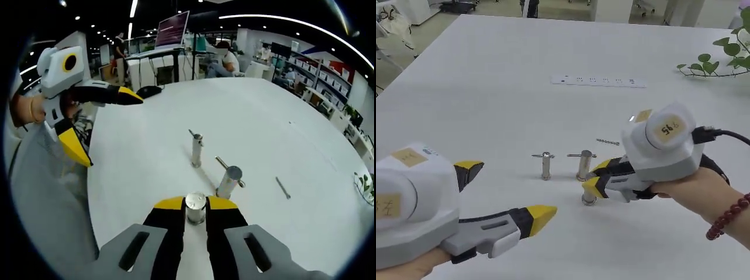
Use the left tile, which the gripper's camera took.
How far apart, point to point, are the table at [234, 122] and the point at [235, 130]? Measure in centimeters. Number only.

3.3

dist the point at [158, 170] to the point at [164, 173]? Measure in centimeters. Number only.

1.1

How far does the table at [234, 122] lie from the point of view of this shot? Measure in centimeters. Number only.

31.5

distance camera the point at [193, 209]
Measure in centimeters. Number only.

10.4

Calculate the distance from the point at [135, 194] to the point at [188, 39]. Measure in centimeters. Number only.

280.1

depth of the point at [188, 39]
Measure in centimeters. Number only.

190.8

